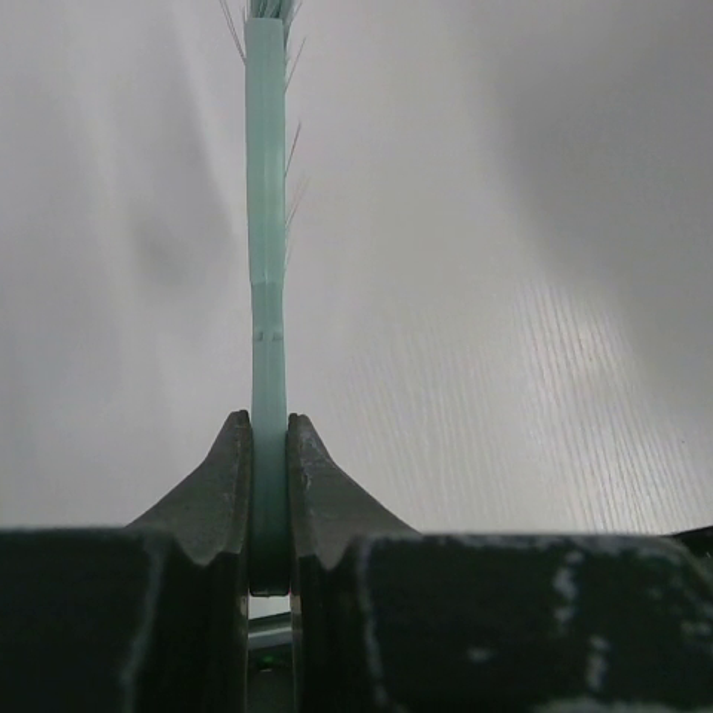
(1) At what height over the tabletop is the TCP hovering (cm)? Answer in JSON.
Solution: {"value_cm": 20.9}
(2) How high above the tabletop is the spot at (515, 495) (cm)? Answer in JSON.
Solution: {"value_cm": 0.0}
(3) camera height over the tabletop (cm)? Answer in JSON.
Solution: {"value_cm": 35.6}
